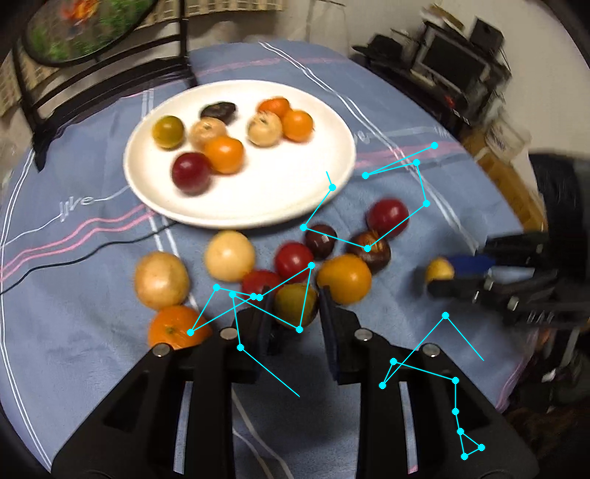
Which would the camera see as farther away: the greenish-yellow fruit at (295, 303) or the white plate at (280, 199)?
the white plate
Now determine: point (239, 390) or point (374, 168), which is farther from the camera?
point (374, 168)
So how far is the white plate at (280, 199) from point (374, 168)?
13.0 cm
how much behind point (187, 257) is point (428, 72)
82.9 cm
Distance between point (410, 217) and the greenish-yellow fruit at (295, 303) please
18.1 cm
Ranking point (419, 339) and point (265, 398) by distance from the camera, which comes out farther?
point (419, 339)
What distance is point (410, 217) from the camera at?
22.9 cm
